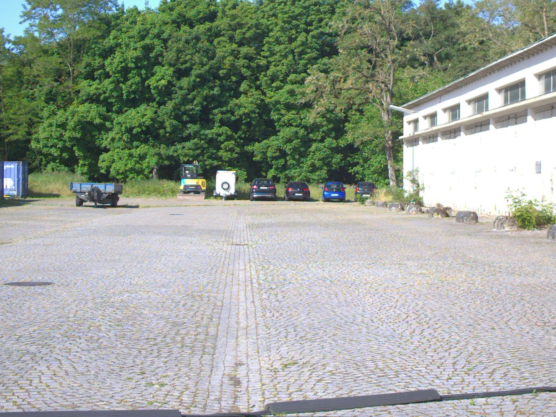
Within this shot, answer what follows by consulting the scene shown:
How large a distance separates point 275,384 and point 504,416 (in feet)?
6.80

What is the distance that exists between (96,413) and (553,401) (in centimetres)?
308

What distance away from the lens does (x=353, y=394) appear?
8.56m

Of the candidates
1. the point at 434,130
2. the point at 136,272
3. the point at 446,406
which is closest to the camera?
the point at 446,406

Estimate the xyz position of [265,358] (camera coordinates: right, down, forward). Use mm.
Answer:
(-113, 1317, 10498)

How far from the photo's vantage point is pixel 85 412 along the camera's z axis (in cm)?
787

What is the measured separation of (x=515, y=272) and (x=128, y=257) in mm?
7788

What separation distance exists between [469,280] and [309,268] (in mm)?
3697

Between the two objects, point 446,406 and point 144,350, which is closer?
point 446,406

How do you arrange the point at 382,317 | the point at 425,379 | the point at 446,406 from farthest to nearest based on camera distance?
the point at 382,317
the point at 425,379
the point at 446,406

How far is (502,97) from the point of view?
148 ft

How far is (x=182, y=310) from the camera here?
13.8m

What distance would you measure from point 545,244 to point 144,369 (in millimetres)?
18298

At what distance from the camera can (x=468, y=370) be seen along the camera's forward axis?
373 inches

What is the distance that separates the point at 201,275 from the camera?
18.8 meters

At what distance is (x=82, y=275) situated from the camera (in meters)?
18.2

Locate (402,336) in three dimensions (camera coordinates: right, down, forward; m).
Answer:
(1.19, 1.23, 11.46)

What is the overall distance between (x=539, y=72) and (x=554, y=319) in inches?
1097

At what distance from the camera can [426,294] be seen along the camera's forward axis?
50.5 feet

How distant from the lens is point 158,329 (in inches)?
473

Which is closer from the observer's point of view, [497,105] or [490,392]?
[490,392]

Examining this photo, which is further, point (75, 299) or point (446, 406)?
point (75, 299)

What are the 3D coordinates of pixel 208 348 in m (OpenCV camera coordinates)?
(-0.63, 1.26, 10.82)
